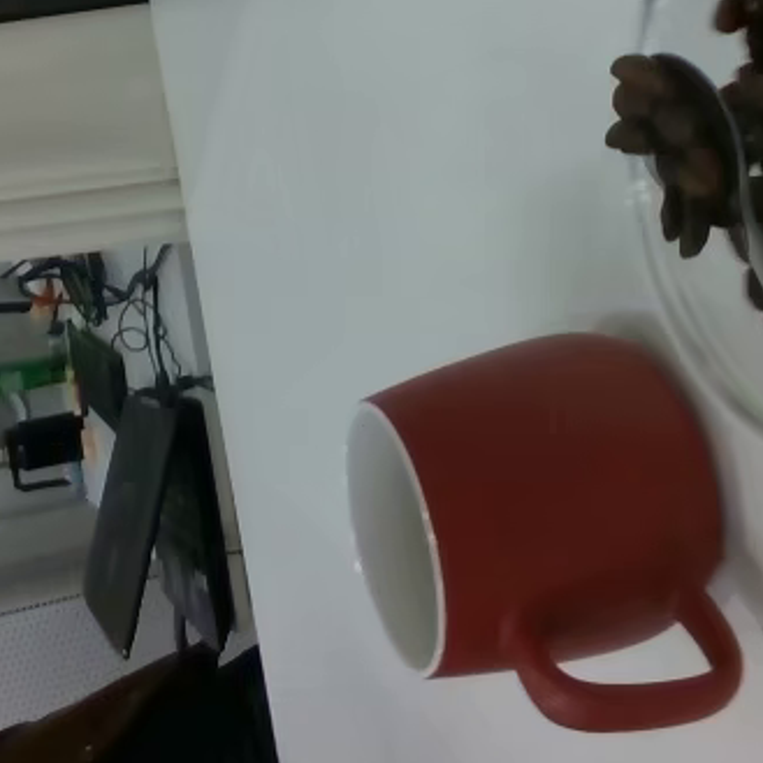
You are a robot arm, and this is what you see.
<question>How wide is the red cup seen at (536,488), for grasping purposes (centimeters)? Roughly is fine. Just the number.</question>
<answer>11</answer>
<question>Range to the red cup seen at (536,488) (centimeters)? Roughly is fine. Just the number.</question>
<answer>37</answer>
